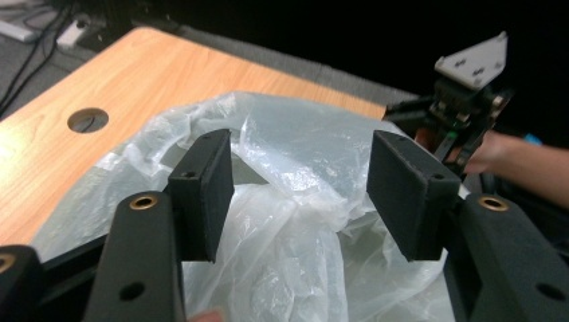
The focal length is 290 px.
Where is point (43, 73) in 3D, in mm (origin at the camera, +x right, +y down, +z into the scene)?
(-1080, -394, 1295)

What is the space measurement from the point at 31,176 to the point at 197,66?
11.48 inches

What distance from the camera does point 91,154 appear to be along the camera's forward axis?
1.194 feet

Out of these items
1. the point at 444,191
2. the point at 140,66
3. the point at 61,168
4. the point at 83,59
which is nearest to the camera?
the point at 444,191

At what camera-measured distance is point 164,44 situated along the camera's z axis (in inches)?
20.96

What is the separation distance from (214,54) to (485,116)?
443mm

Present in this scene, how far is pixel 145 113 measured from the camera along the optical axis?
1.386ft

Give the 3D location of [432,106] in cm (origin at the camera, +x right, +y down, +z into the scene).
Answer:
(16.8, -6.1, 32.8)

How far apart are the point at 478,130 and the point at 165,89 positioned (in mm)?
430

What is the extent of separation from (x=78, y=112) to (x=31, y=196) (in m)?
0.138

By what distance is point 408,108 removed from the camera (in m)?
0.353

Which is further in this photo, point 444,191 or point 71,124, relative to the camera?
point 71,124

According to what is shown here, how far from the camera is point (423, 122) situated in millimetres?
329

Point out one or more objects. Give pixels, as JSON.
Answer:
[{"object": "bag", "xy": [289, 222]}]

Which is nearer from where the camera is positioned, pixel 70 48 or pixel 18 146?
pixel 18 146

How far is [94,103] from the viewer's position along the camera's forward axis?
41.7 cm

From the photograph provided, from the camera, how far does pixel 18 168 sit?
336 millimetres

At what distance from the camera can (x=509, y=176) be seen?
370mm
